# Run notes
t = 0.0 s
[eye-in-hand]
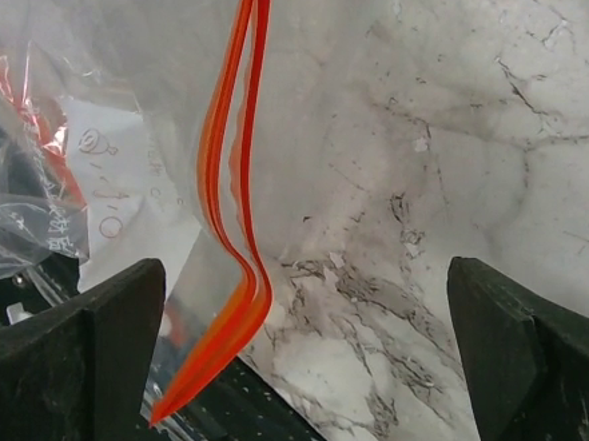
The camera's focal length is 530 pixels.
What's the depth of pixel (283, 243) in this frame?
roughly 10.4 inches
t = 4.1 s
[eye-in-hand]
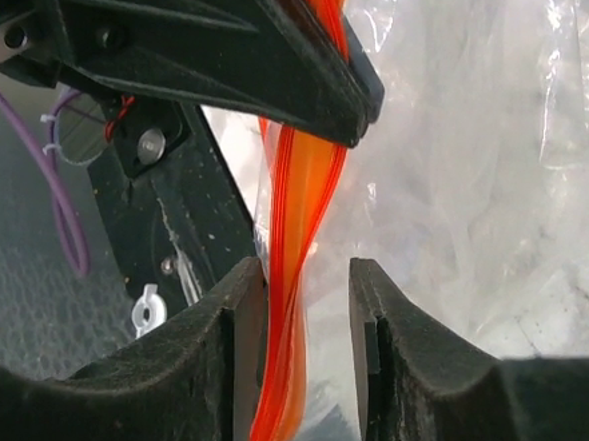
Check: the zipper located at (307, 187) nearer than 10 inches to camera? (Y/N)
Y
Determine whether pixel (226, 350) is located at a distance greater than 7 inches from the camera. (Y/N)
N
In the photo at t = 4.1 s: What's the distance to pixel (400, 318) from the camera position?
roughly 3.8 inches
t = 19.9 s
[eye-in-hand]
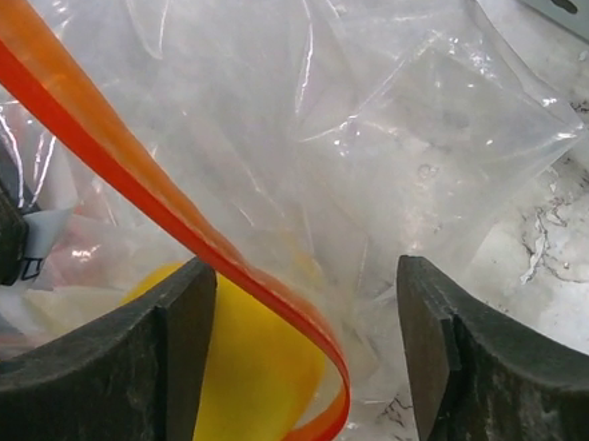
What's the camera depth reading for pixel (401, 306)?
roughly 5.5 inches
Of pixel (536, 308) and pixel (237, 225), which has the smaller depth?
pixel (536, 308)
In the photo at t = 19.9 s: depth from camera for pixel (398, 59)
roughly 8.8 inches
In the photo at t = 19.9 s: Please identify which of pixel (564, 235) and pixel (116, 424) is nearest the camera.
pixel (116, 424)
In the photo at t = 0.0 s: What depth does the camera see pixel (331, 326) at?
roughly 10.1 inches
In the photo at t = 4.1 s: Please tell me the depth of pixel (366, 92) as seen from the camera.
roughly 5.1 inches
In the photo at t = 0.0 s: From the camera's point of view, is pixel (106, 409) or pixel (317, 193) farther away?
pixel (317, 193)
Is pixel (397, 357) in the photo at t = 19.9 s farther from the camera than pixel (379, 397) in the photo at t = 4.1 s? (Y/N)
Y
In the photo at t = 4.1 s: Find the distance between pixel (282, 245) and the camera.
roughly 5.9 inches
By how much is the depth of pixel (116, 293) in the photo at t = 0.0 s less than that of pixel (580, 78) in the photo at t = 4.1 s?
6.2 inches
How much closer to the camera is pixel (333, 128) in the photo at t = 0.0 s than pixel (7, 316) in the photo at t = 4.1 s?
10.7 inches
